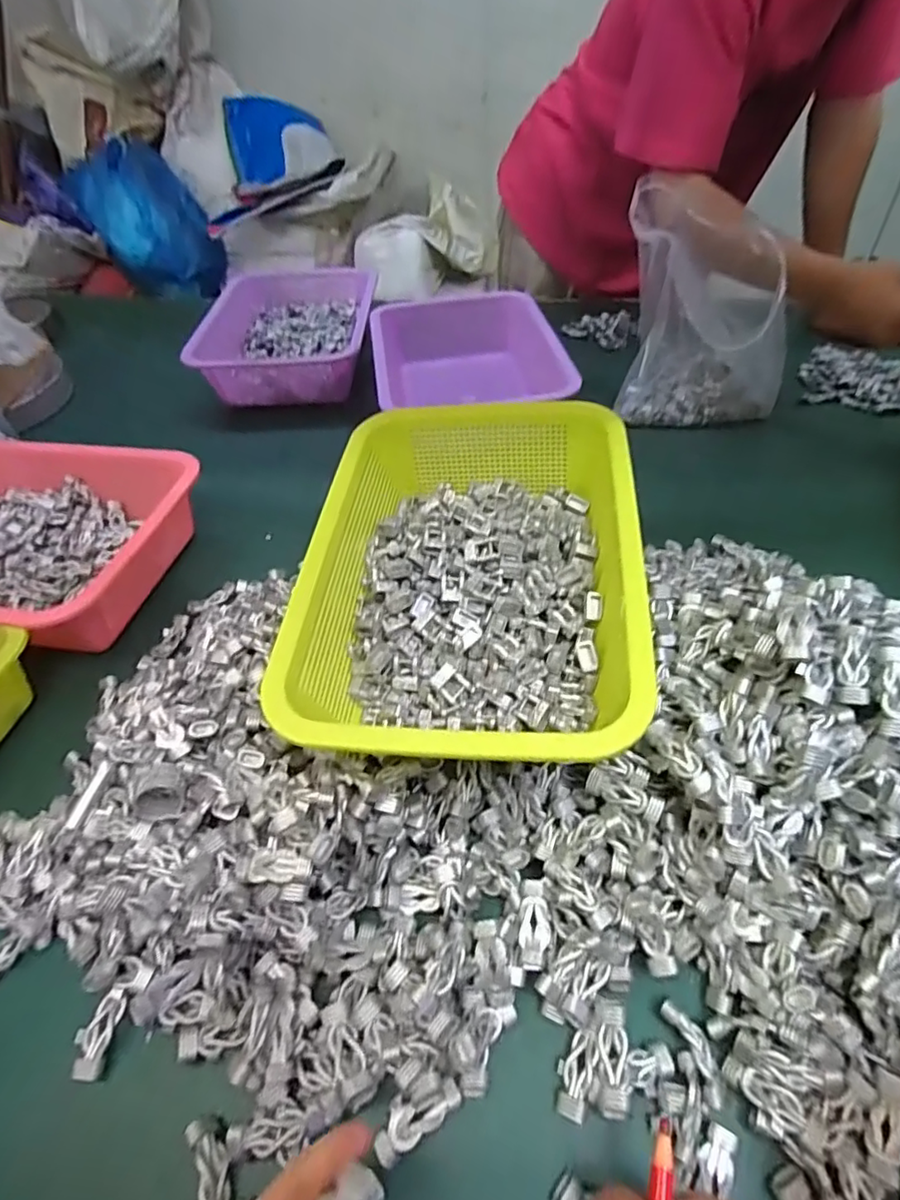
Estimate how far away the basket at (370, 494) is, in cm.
35.7
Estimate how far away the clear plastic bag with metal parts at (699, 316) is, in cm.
65.8
